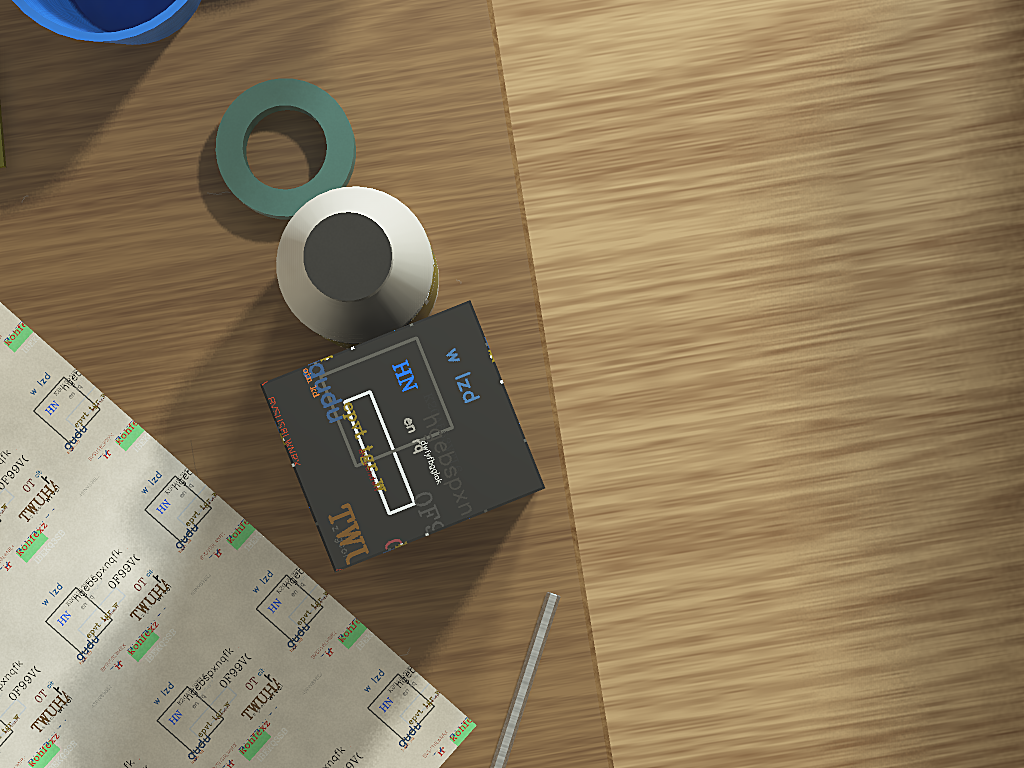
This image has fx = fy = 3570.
The distance separating the box at 402,436 and the bottle at 356,266 is roughly 0.07 m.
Of the pair point 1011,600 and the box at 402,436, the one farther out is point 1011,600.
From the viewpoint of this photo, the bottle at 356,266 is 1.20 m away.
Of point 739,366 and point 93,39, the one with the larger depth is point 739,366.
From where the picture was taken, point 770,402 is about 2.16 m away.
